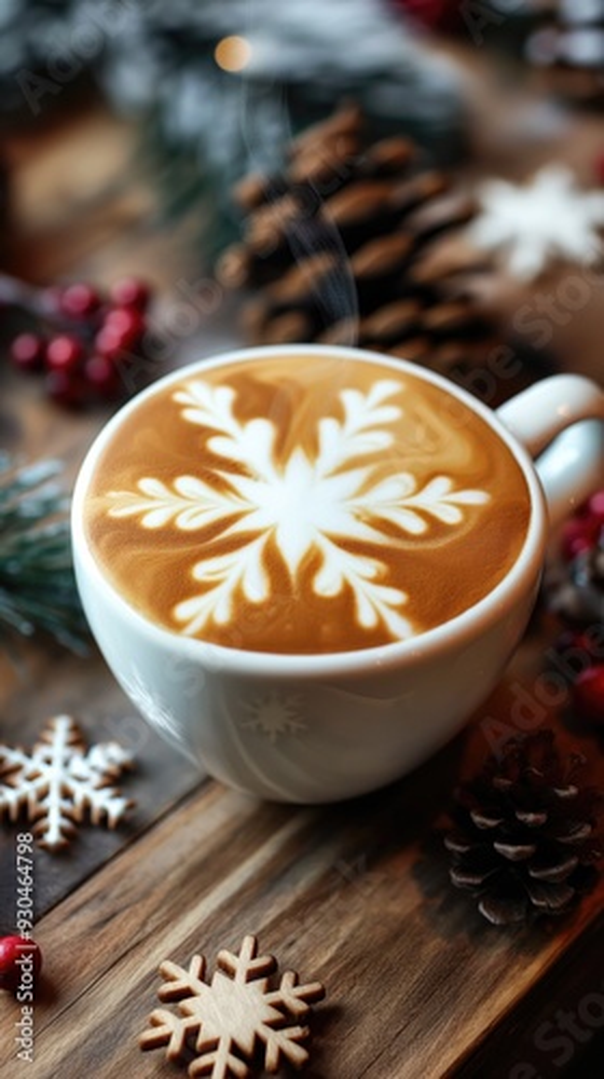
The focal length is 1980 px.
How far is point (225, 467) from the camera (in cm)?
41.0
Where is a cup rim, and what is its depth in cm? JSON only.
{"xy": [331, 659], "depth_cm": 37.1}
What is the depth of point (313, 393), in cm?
42.9
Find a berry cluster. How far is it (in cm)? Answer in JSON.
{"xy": [83, 339], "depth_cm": 53.7}
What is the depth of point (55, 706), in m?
0.45
